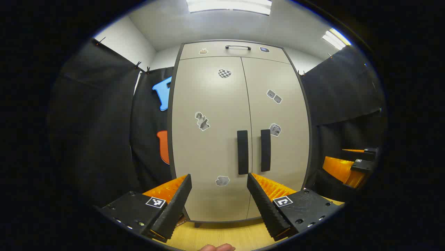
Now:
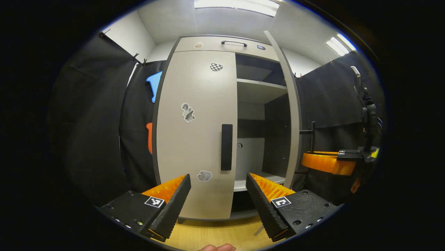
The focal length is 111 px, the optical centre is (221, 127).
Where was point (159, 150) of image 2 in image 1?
[175, 160]
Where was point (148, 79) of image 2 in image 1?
[154, 87]
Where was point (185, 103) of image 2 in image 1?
[199, 112]
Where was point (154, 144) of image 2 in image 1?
[171, 154]
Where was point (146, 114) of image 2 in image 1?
[156, 123]
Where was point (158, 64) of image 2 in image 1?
[162, 71]
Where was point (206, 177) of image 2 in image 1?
[223, 182]
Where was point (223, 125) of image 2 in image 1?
[238, 132]
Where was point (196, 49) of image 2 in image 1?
[202, 56]
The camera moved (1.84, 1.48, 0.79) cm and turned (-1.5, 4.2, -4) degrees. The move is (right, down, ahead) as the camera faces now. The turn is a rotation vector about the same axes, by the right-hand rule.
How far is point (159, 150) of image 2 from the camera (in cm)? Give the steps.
In image 1: (175, 160)
Lens distortion: too large to triangulate
Estimated depth ≈ 28.6 cm
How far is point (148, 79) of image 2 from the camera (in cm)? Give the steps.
In image 1: (154, 87)
Lens distortion: too large to triangulate
Estimated depth ≈ 65.9 cm
